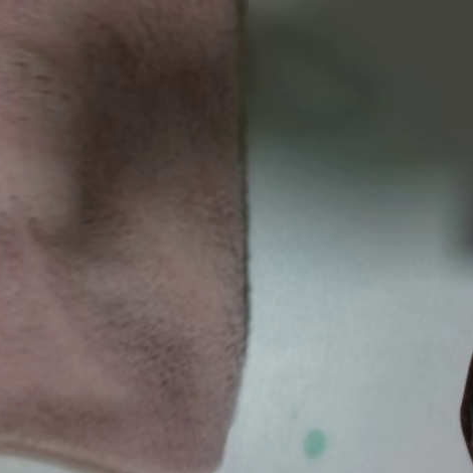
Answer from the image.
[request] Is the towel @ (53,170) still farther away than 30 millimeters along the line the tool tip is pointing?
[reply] yes
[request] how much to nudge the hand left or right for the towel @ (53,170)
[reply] left: 40 millimeters
